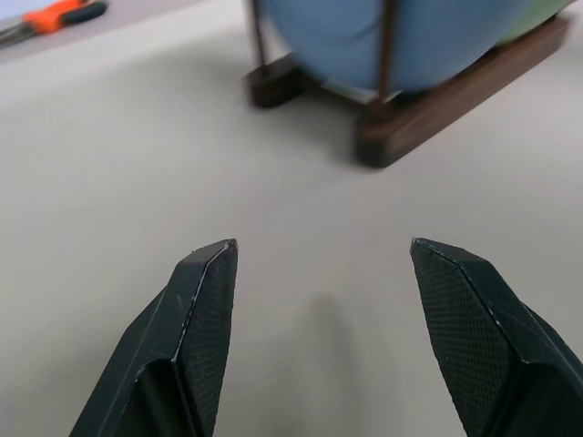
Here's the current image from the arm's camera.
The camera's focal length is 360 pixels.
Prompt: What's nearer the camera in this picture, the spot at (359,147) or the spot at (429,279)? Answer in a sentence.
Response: The closer one is the spot at (429,279).

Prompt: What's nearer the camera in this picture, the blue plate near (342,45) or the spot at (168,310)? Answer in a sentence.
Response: The closer one is the spot at (168,310).

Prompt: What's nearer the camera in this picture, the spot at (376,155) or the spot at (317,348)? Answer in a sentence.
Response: The closer one is the spot at (317,348).

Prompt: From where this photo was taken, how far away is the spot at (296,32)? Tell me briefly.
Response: Maybe 18.1 centimeters.

